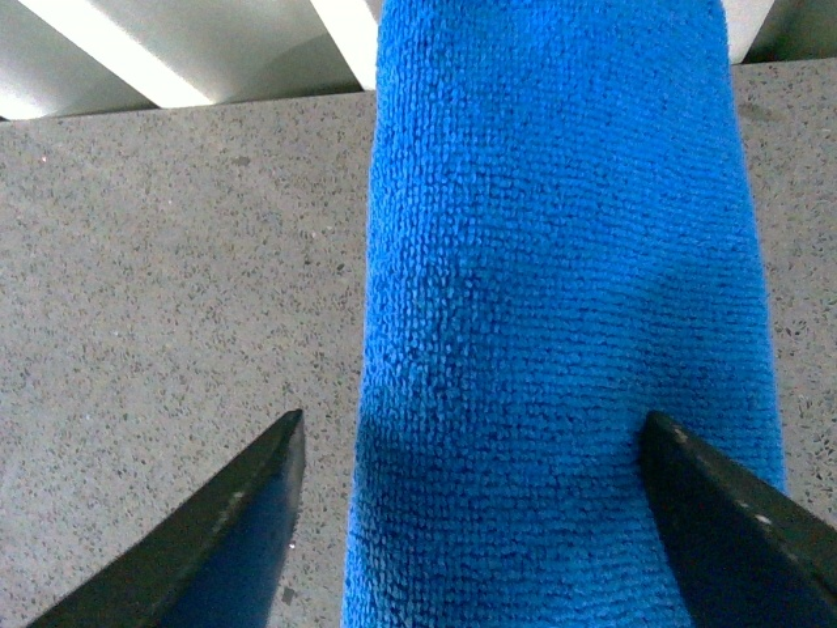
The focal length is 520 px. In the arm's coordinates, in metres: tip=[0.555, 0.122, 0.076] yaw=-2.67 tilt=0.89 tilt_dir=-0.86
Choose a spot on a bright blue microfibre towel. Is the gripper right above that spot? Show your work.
Bright blue microfibre towel: at (563, 315)
Spot straight below the gripper: (463, 431)
Offset right in the picture ≈ 0.020 m
Offset up in the picture ≈ 0.020 m
Picture right, in the arm's axes = (cos(yaw), sin(yaw)) = (cos(-2.67), sin(-2.67)) = (-0.891, -0.454)
Picture up, in the arm's axes = (-sin(yaw), cos(yaw)) = (0.454, -0.891)
Move = offset right × picture right + offset up × picture up = 0.020 × (-0.891, -0.454) + 0.020 × (0.454, -0.891) = (-0.009, -0.027) m
Target = tip + move = (0.555, 0.122) + (-0.009, -0.027) = (0.546, 0.095) m
Length of the move = √((-0.009)² + (-0.027)²) = 0.028 m
Lined up (within 0.02 m)? 0.028 ≥ 0.02, so no
